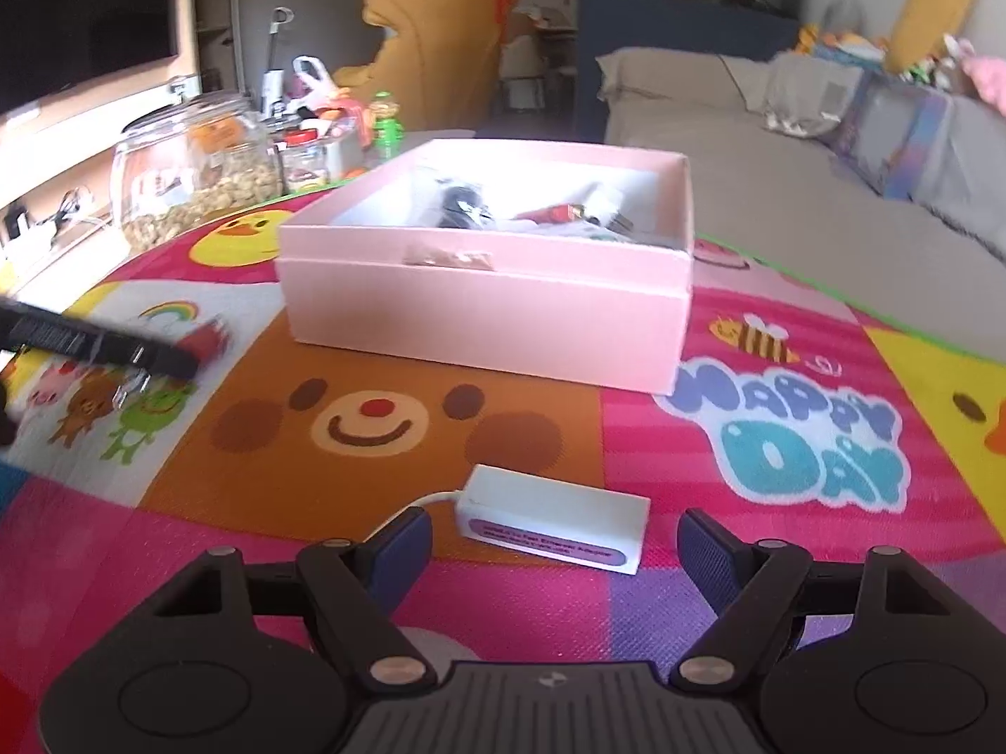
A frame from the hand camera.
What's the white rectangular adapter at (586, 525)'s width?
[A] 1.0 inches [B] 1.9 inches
A
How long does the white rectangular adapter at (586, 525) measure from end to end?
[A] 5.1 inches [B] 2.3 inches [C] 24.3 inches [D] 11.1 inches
B
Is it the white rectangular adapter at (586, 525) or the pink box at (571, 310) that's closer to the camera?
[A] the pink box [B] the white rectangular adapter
B
